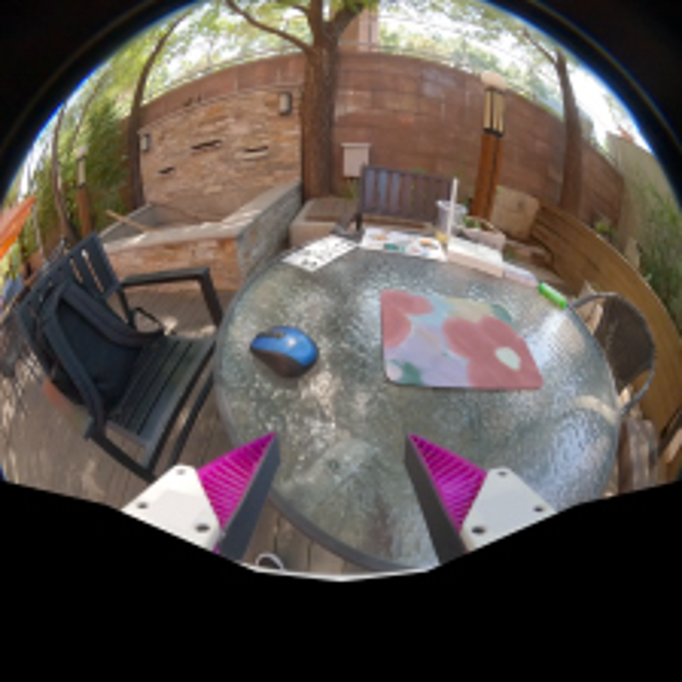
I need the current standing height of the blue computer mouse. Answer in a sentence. It's 1.3 inches tall.
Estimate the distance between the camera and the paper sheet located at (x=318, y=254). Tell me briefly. 22.1 inches from the camera.
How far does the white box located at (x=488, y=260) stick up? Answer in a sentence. Its top is 1.0 inches up.
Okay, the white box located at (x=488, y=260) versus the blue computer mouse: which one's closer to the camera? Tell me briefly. Going with the blue computer mouse.
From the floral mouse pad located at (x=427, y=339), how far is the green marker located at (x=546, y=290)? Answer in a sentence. That's roughly 16.6 inches.
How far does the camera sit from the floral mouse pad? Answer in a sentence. That's 14.7 inches.
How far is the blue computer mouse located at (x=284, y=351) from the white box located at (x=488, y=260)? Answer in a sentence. It's about 20.9 inches.
